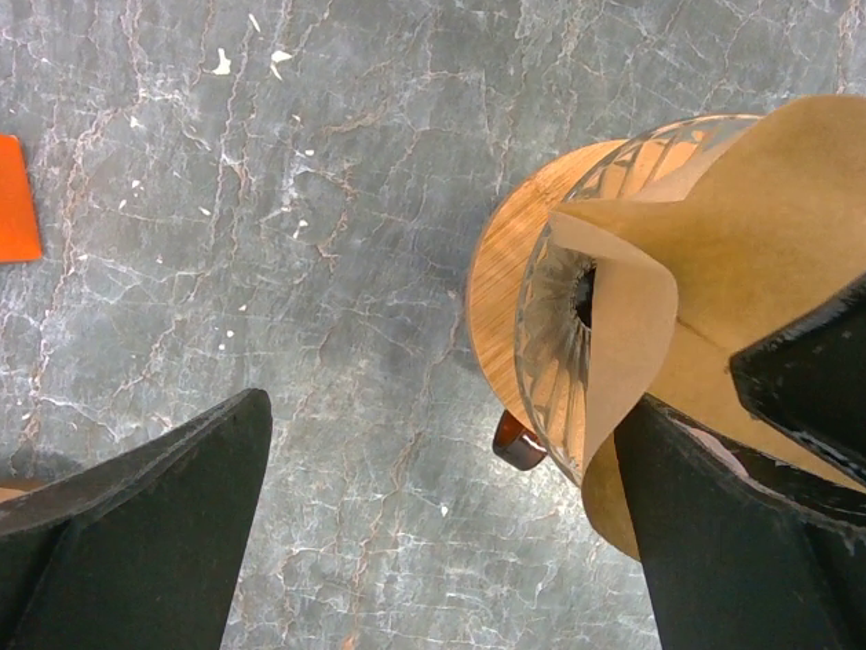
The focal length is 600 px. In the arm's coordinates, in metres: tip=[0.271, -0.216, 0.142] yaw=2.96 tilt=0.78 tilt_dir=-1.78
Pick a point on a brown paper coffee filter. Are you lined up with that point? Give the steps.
Brown paper coffee filter: pixel (767, 222)
Going straight down, the gripper lands at: (434, 338)
Offset right in the image ≈ 0.071 m
Offset up in the image ≈ 0.043 m
Image right, in the arm's axes = (cos(yaw), sin(yaw)) = (cos(2.96), sin(2.96)) = (-0.984, 0.181)
Image up, in the arm's axes = (-sin(yaw), cos(yaw)) = (-0.181, -0.984)
Move = offset right * image right + offset up * image up = 0.071 * (-0.984, 0.181) + 0.043 * (-0.181, -0.984) = (-0.078, -0.029) m
Target = tip + move = (0.271, -0.216) + (-0.078, -0.029) = (0.193, -0.245) m
Distance to move = sqrt((-0.078)^2 + (-0.029)^2) = 0.083 m
Lined up (within 0.02 m)? 0.083 >= 0.02, so no
